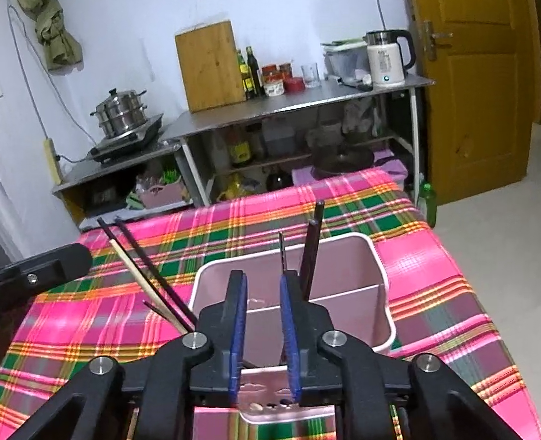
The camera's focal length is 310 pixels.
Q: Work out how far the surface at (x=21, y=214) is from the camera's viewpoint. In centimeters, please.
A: I'd say 103.3 centimeters.
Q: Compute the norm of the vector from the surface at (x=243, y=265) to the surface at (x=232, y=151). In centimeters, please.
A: I get 136.0 centimeters.
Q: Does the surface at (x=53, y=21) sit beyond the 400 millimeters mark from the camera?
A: Yep
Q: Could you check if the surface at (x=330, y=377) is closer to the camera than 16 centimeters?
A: Yep
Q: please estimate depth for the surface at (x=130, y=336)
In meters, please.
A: It's 0.382 meters away.
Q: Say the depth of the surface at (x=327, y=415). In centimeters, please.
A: Looks like 24.8 centimeters.
